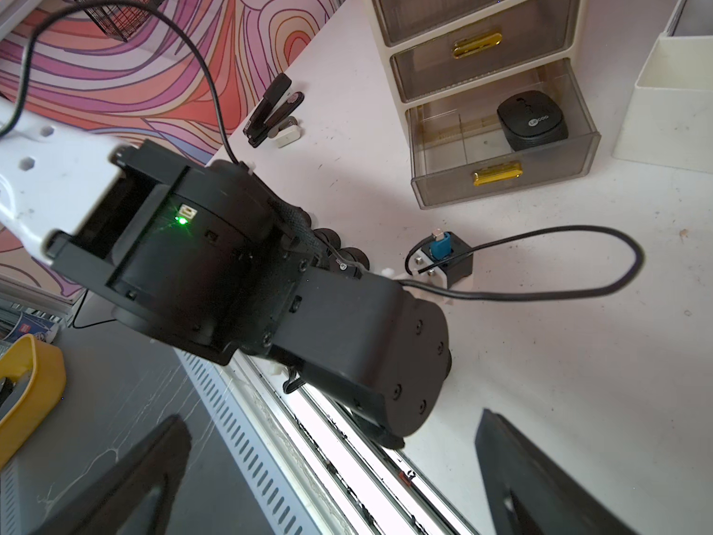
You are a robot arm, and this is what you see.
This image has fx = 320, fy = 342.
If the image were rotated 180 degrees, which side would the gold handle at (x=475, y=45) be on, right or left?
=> left
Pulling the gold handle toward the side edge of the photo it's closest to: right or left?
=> right
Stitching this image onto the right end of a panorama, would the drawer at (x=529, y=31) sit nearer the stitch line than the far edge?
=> no
